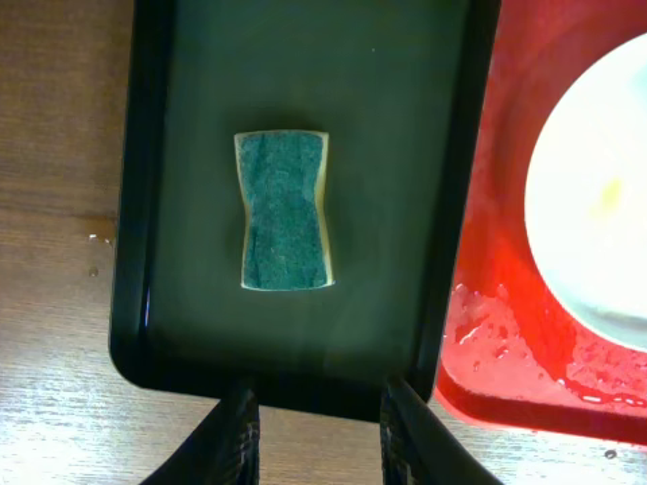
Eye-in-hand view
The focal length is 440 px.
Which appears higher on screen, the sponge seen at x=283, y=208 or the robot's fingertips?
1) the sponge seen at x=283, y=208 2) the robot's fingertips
1)
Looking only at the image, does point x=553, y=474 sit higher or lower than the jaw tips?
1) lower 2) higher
1)
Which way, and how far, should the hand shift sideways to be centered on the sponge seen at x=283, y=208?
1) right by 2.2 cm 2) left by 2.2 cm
2)
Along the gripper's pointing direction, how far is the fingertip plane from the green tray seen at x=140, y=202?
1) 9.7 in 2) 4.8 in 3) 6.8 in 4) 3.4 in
3)
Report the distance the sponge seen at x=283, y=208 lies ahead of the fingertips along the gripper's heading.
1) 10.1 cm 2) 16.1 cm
2)
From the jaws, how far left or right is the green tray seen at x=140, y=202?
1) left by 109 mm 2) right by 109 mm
1)
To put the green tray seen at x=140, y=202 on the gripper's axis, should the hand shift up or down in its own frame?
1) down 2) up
1)
